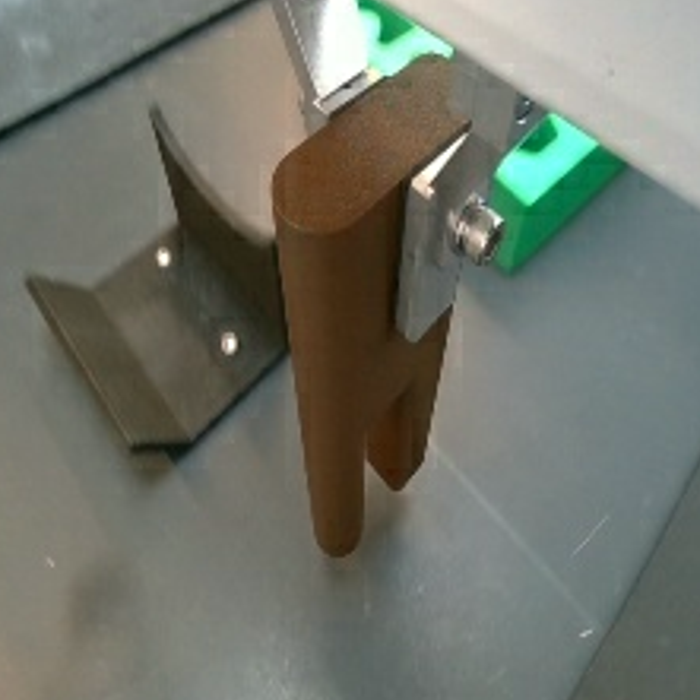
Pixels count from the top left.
<question>How far away does pixel 223,131 sit from the point where this was shot?
A. 881 mm
B. 417 mm
C. 197 mm</question>
<answer>B</answer>
<question>How far away does pixel 467,616 sit from the point where this was shot?
A. 435 mm
B. 243 mm</question>
<answer>B</answer>
<question>How far away does pixel 663,251 sit from the point where this was shot?
A. 2809 mm
B. 711 mm
C. 1414 mm
D. 358 mm</question>
<answer>D</answer>
<question>How far away does pixel 264,36 sit from the point where this was shot?
A. 977 mm
B. 484 mm
C. 1970 mm
D. 3973 mm</question>
<answer>B</answer>
<question>How far away does pixel 419,638 sit from the point where this was shot?
A. 238 mm
B. 496 mm</question>
<answer>A</answer>
<question>How far away does pixel 299,216 sit from the point where this was shot?
A. 190 mm
B. 117 mm</question>
<answer>B</answer>
<question>Give me the depth of pixel 175,216.
A. 370 mm
B. 81 mm
C. 173 mm</question>
<answer>A</answer>
<question>Checking: how far is pixel 419,638 from pixel 663,251?
A. 160 mm
B. 278 mm</question>
<answer>B</answer>
